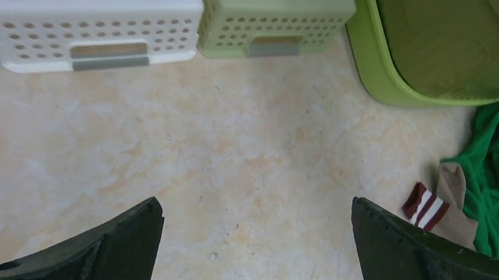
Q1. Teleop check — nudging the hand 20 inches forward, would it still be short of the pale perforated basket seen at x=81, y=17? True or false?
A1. False.

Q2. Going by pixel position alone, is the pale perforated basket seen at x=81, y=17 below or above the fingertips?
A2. Above.

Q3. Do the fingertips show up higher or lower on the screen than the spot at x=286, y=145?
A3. Lower.

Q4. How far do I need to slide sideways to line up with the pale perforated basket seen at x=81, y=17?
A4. Left: 6.4 inches.

